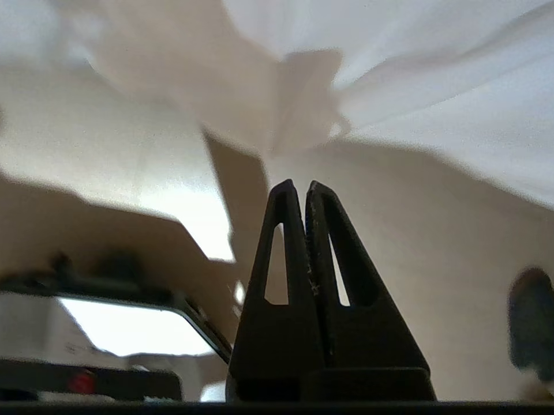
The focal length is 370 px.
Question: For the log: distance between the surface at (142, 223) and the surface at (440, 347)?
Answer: 78.0 cm

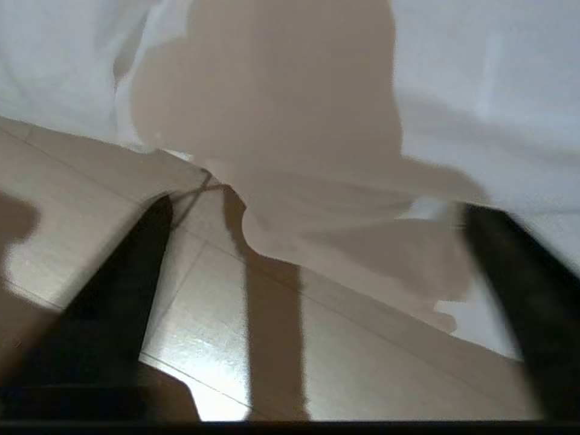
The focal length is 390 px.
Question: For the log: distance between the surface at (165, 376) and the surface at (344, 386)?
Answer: 29.5 cm

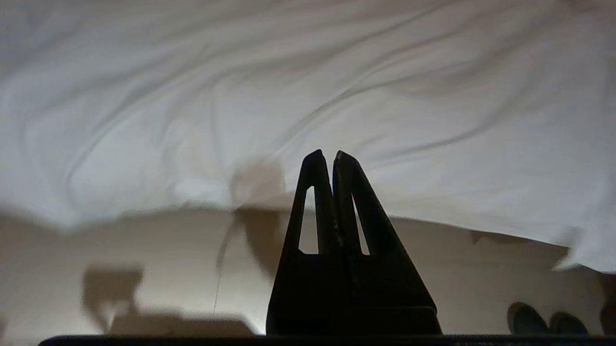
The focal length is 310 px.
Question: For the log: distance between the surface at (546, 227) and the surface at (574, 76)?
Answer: 28.7 cm

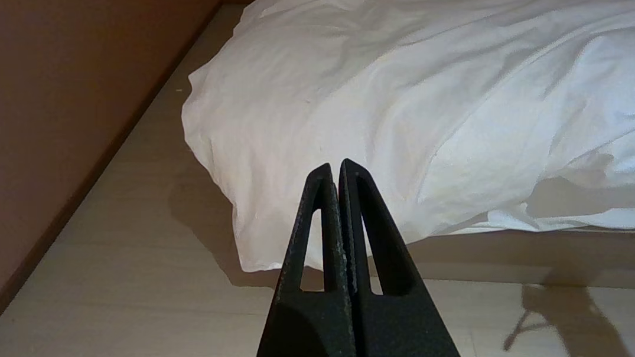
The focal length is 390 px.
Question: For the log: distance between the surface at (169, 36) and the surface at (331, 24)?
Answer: 142.8 cm

